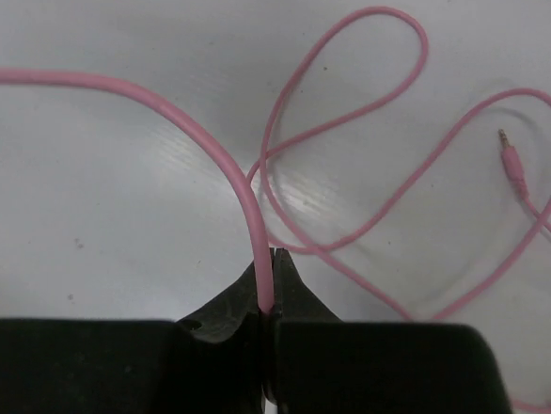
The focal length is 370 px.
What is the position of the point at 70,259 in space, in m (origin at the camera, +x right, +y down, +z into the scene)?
(-0.156, 0.040, 0.284)

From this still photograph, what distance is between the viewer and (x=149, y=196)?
27.8 centimetres

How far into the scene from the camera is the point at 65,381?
0.103 ft

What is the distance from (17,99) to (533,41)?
1.280ft

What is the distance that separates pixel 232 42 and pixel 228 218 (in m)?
0.13

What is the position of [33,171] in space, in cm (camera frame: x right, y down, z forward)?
(-19.1, -2.8, 29.6)

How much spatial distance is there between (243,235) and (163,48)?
15.8cm

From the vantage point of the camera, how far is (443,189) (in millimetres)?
245

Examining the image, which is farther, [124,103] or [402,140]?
[124,103]

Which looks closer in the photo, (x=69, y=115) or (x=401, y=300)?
(x=401, y=300)

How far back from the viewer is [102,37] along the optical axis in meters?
0.30

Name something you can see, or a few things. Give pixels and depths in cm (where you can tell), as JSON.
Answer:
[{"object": "jack plug", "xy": [511, 164], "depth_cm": 23.8}, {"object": "cord", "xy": [196, 131]}]

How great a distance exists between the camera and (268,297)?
0.310 ft

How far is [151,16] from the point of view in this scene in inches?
11.47

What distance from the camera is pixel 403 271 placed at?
0.24m

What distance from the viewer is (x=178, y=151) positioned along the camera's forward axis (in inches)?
10.93

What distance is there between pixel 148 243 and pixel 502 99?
0.884ft

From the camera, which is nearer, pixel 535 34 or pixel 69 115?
pixel 535 34
